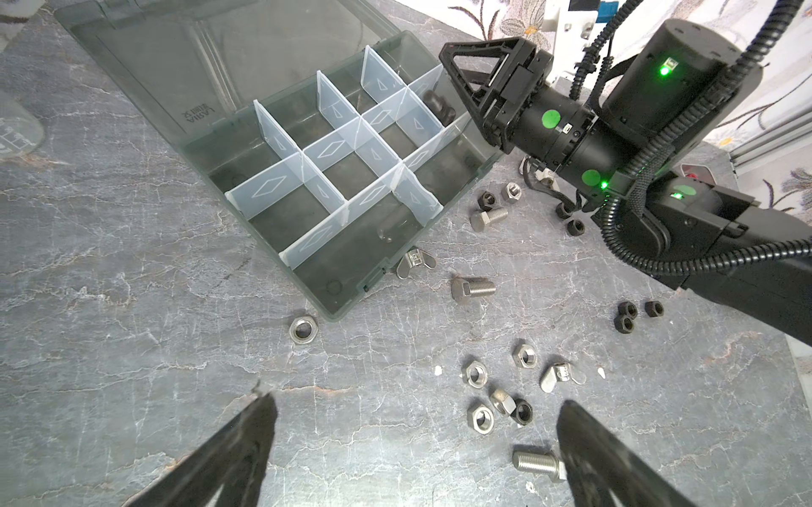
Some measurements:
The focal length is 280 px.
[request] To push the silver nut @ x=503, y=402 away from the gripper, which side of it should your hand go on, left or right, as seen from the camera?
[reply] left
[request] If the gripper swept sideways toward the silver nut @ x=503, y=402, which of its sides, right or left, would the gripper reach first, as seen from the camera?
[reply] left
